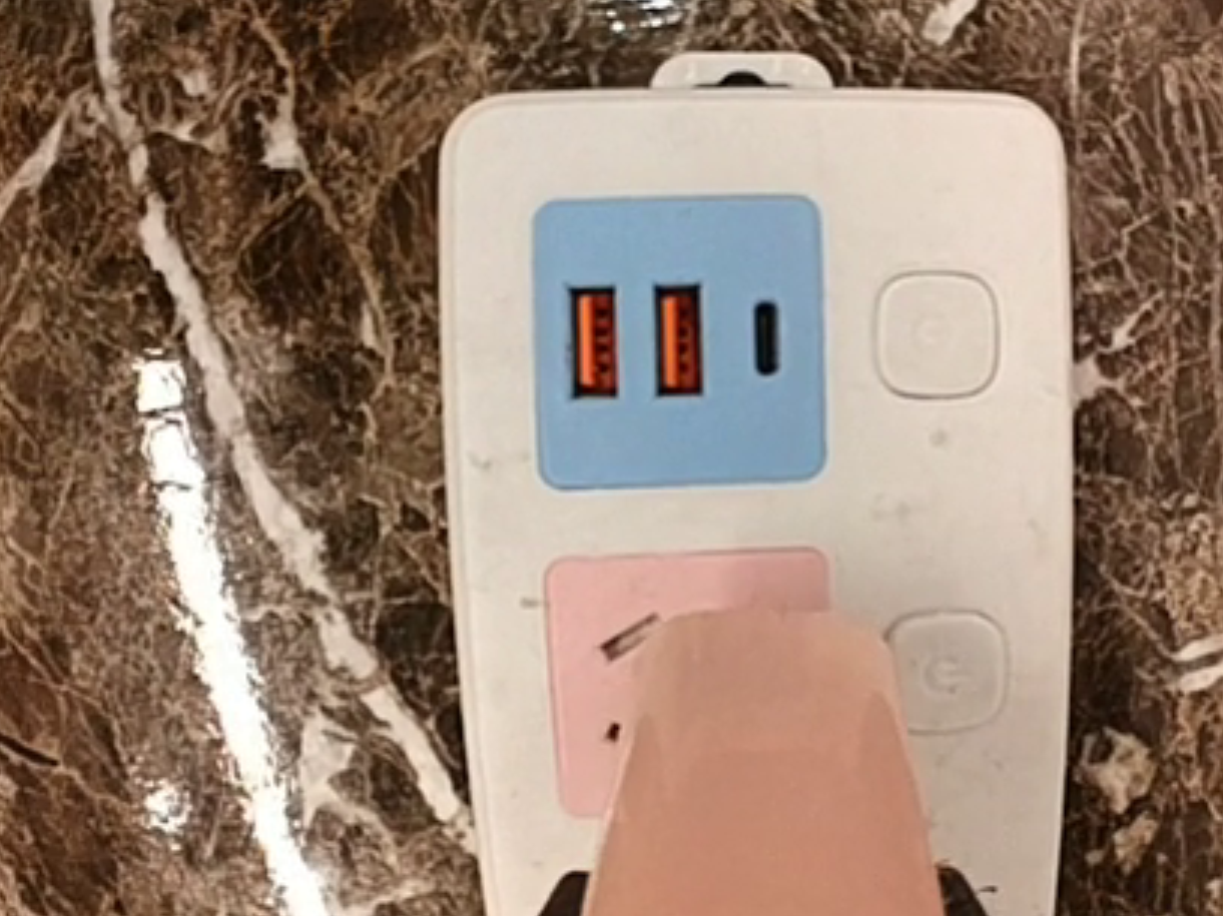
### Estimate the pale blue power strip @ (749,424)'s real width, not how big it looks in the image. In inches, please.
1.3 inches.

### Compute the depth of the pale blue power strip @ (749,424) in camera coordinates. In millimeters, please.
121 millimeters.

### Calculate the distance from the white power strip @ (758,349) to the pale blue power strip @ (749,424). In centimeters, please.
0.9 centimeters.

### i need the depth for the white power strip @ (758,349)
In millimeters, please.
121 millimeters.

